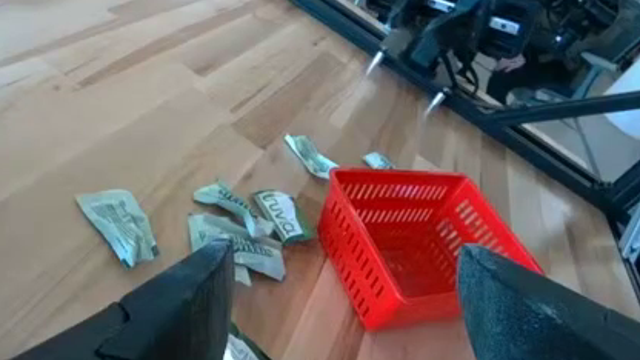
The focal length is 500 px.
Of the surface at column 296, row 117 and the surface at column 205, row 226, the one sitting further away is the surface at column 296, row 117.
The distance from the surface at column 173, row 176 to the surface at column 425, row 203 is 19.9 centimetres.
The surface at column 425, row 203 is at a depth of 40.6 centimetres.
